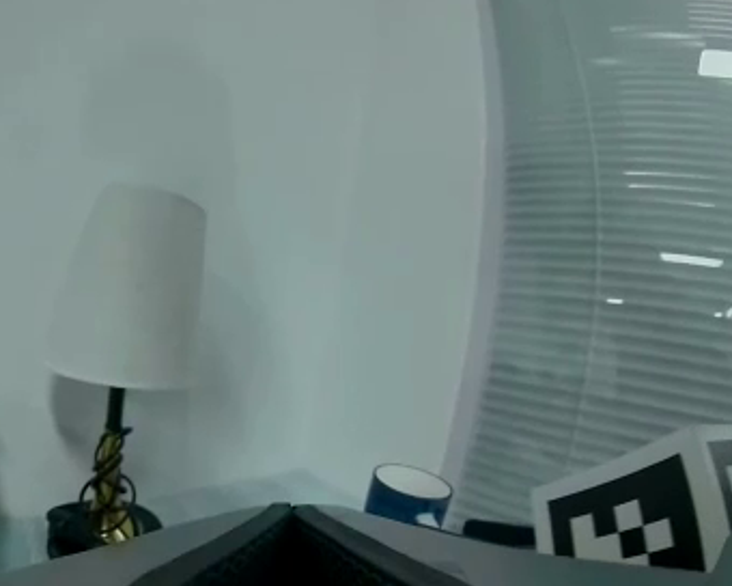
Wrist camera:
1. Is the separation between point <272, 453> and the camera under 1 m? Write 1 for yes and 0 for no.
1
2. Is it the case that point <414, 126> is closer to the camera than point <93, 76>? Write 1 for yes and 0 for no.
0
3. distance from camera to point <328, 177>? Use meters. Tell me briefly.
I'd say 0.632 m.
